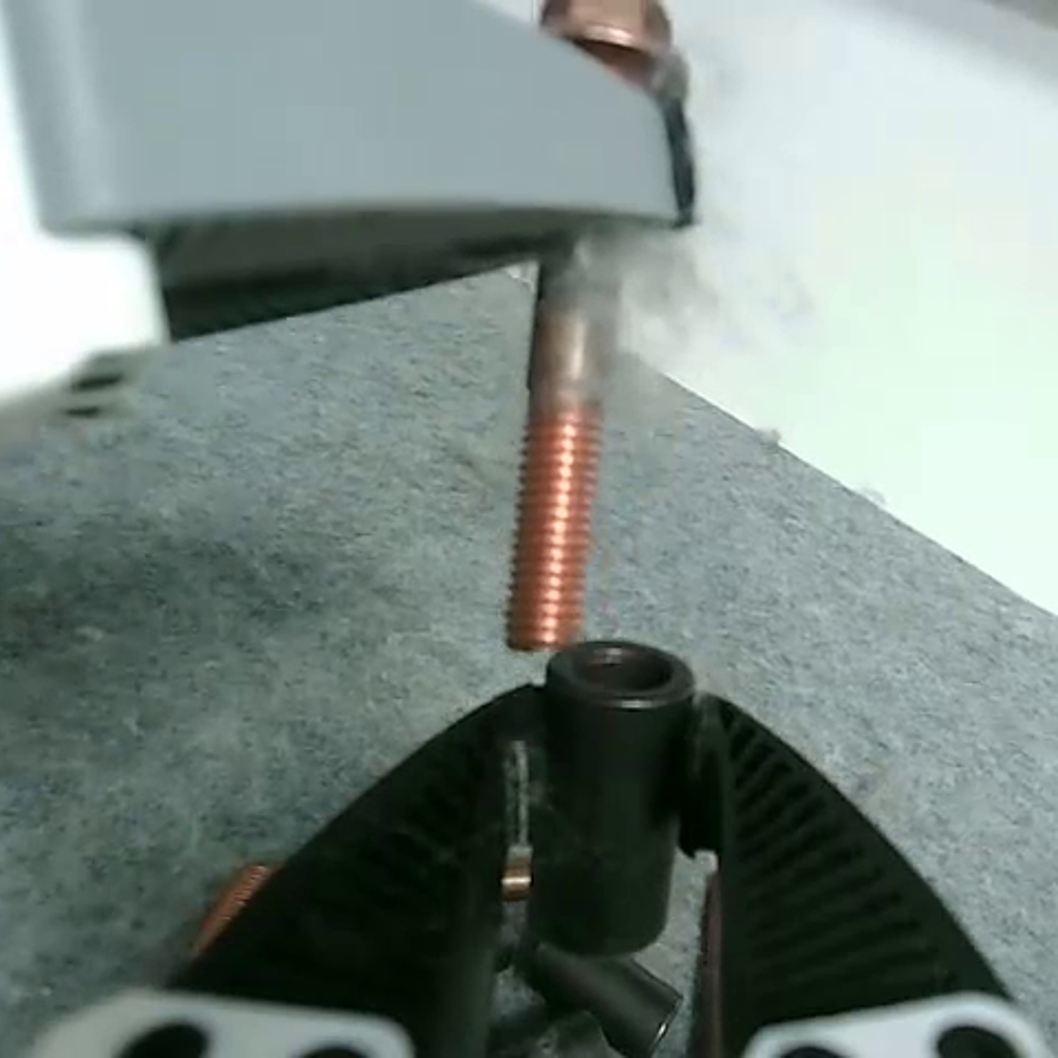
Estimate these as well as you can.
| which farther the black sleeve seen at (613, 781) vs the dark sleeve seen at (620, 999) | the dark sleeve |
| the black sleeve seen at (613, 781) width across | 1.8 cm |
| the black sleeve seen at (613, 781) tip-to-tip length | 4.0 cm |
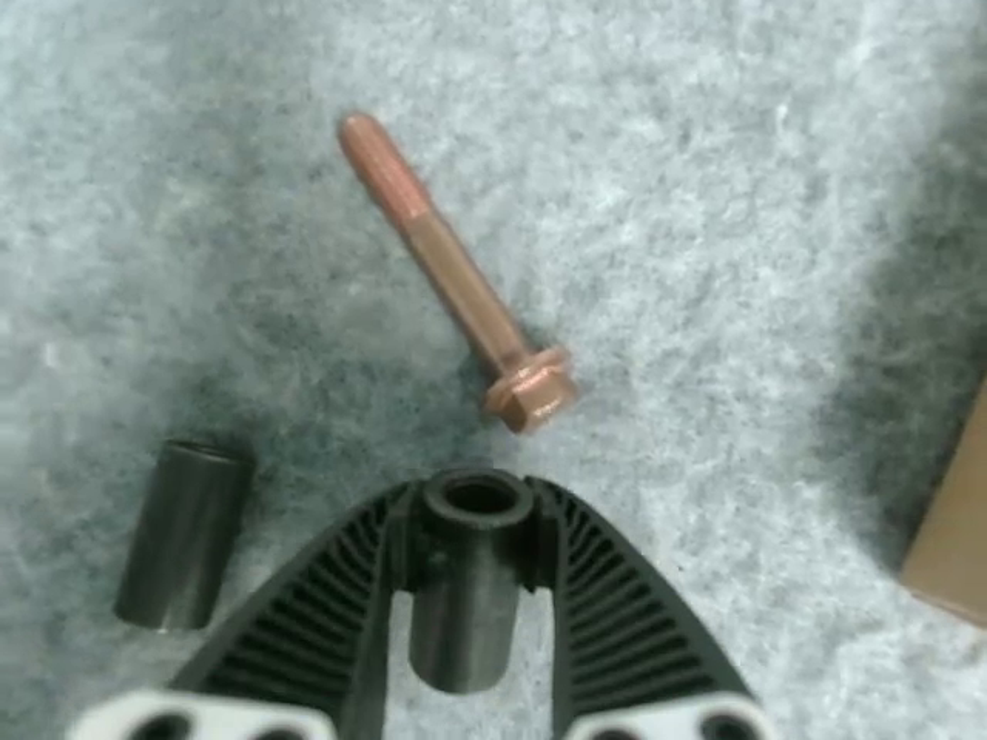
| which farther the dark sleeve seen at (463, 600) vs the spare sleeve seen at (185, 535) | the spare sleeve |
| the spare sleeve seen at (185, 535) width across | 1.7 cm |
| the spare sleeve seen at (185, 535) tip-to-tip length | 3.5 cm |
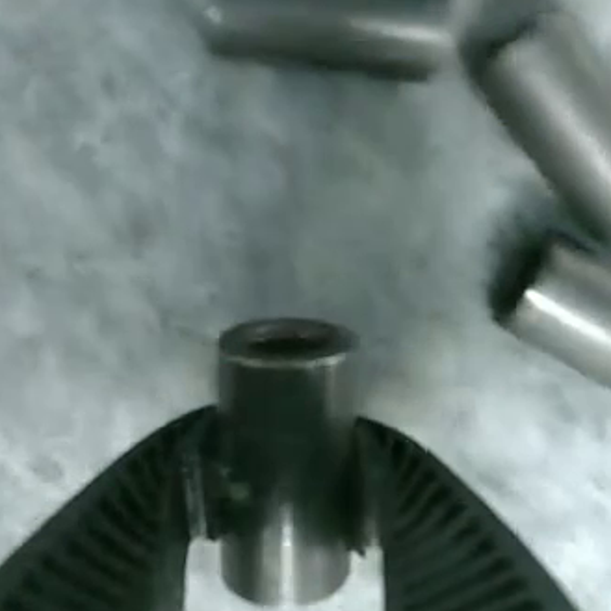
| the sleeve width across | 2.3 cm |
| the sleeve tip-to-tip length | 3.8 cm |
